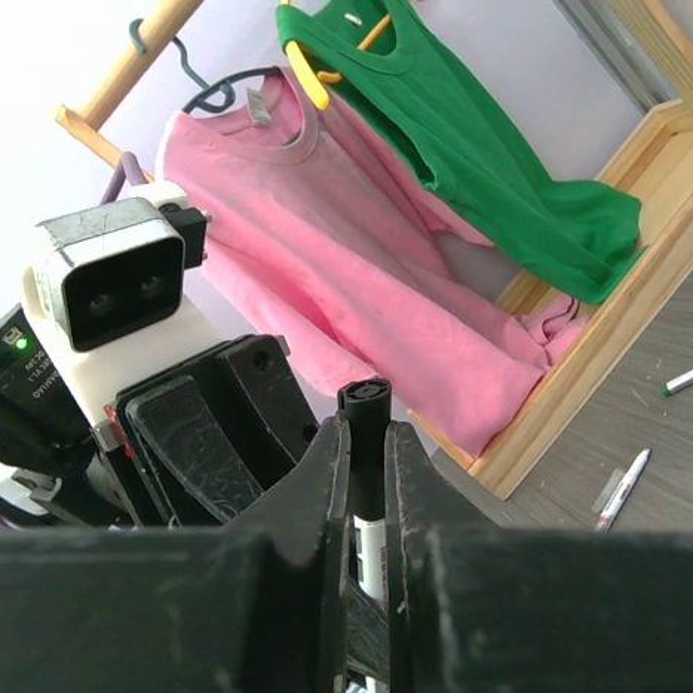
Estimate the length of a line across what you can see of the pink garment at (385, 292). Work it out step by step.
Actual span ≈ 43.2 cm
Edges: (178, 114), (518, 407)
Apparent span = √((518 − 178)² + (407 − 114)²) = 449 px
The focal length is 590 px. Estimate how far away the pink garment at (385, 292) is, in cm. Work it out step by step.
Depth = focal length × actual span ÷ apparent span = 590 × 43.2 ÷ 449 = 56.8 cm
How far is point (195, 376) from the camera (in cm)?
20.4
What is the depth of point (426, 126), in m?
0.546
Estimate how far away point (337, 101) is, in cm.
68.8
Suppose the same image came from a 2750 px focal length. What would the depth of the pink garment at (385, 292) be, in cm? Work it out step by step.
Depth = focal length × actual span ÷ apparent span = 2750 × 43.2 ÷ 449 = 264.6 cm
